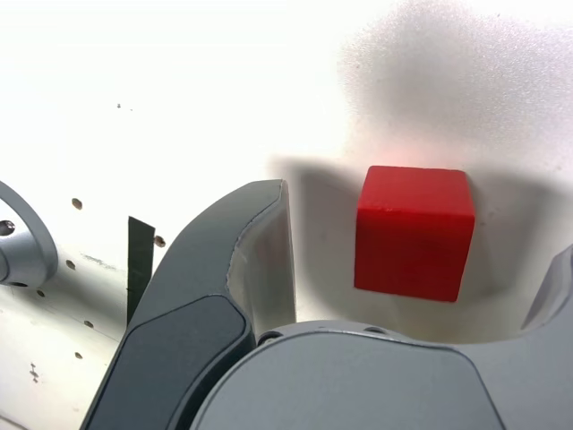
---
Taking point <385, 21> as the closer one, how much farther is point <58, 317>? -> Around 195mm
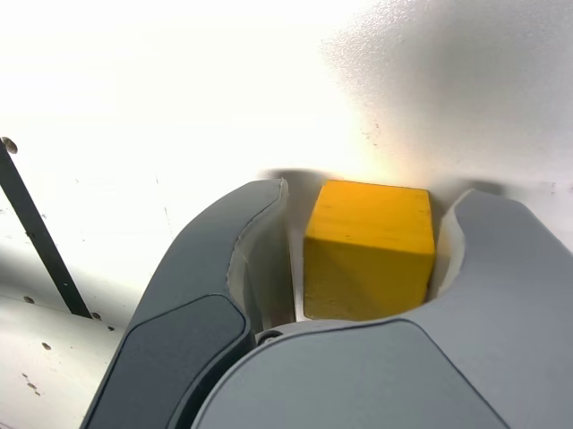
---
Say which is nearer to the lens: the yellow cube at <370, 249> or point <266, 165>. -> The yellow cube at <370, 249>
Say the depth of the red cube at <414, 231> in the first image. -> Around 123mm
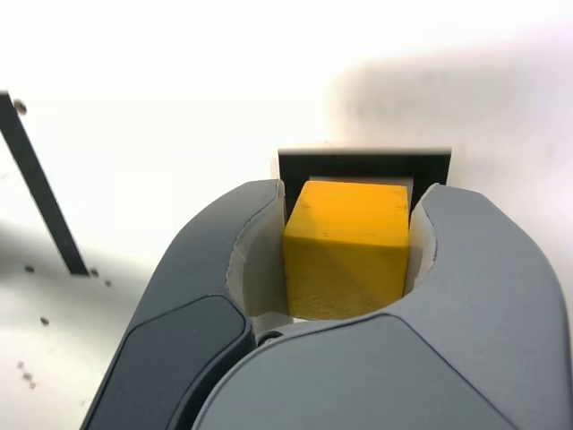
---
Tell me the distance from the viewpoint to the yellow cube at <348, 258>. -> Around 108mm
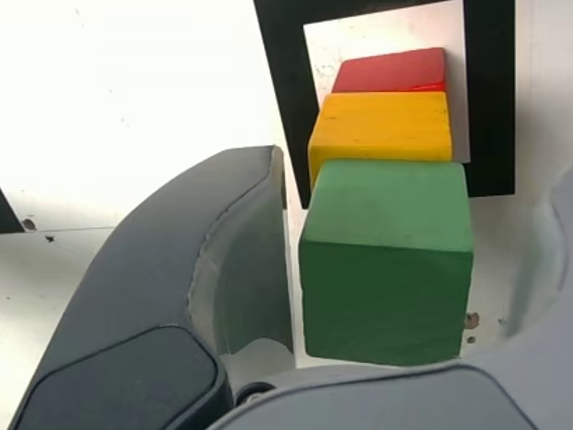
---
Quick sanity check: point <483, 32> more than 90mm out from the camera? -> Yes
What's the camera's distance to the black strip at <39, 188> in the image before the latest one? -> Around 254mm
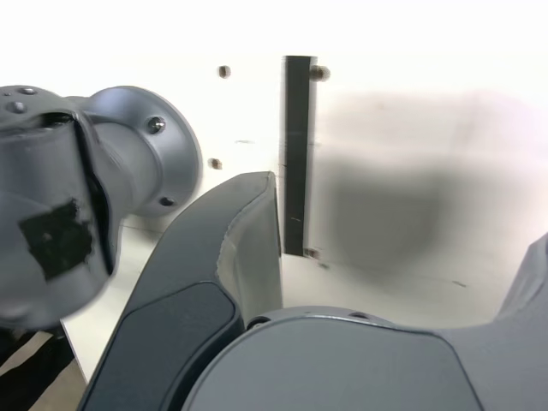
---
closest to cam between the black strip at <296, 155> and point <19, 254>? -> Point <19, 254>
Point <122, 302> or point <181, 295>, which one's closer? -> Point <181, 295>
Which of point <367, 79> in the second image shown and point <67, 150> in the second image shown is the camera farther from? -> Point <67, 150> in the second image shown
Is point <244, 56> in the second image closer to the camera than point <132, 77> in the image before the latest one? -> Yes
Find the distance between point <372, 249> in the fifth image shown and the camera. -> Around 253mm
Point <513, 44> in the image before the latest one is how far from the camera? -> Around 207mm
